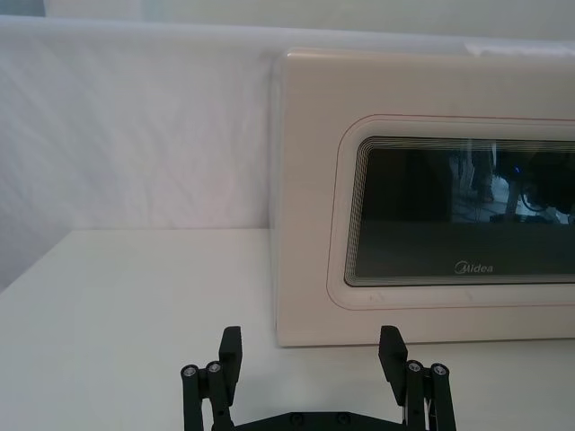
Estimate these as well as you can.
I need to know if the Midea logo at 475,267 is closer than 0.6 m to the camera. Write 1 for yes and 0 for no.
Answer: 1
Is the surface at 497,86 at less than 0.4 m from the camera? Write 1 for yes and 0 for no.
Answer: 1
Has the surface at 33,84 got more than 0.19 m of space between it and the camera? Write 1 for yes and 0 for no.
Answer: 1
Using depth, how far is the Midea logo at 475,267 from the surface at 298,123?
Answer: roughly 0.195 m
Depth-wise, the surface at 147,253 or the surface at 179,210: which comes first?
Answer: the surface at 147,253
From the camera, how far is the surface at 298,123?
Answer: roughly 0.232 m
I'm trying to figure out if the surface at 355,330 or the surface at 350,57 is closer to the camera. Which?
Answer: the surface at 350,57
